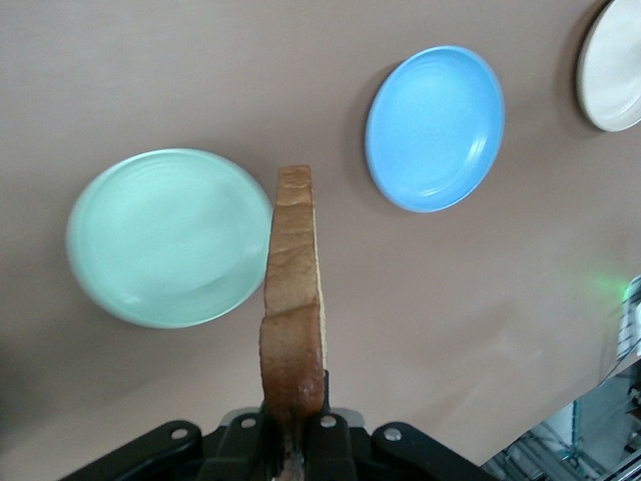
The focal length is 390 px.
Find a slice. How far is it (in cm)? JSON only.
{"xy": [292, 328], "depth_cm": 11.9}
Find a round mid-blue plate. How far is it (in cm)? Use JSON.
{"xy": [437, 114], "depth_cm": 49.3}
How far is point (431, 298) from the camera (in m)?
0.609
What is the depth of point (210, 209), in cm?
43.1
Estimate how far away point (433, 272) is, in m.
0.591
